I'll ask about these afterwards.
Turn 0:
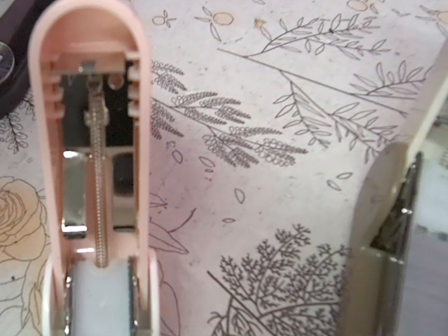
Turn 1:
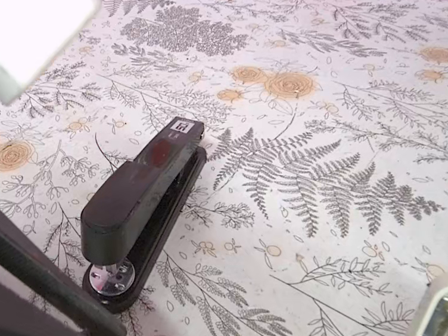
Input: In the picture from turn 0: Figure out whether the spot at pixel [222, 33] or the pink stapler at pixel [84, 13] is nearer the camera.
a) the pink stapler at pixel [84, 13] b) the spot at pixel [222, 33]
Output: a
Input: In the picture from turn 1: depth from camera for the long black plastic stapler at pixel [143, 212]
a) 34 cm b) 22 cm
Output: b
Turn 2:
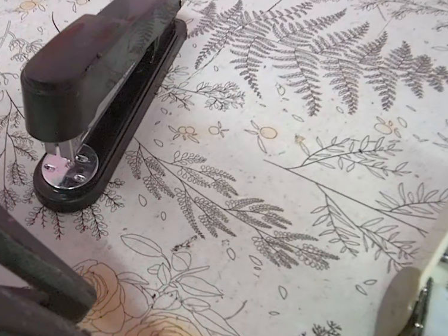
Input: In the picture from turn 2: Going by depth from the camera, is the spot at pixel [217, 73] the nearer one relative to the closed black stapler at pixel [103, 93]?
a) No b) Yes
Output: a
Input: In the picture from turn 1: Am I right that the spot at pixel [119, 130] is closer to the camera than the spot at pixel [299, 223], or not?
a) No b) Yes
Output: a
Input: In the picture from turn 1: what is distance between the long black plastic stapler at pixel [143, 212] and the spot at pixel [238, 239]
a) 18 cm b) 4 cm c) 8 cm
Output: c
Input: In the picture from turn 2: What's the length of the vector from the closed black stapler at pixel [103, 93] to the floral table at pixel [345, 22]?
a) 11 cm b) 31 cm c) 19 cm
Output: c
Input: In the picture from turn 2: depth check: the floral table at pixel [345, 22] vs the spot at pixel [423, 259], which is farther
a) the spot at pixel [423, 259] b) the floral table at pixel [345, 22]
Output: b
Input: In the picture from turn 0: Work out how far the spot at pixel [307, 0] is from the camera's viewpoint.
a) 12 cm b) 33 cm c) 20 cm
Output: c
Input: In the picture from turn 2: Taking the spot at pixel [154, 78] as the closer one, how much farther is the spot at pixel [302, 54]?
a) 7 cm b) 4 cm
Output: b
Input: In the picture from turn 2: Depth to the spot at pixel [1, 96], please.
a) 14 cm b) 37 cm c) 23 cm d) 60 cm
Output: c
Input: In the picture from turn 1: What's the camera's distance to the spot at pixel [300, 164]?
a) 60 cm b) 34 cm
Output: b
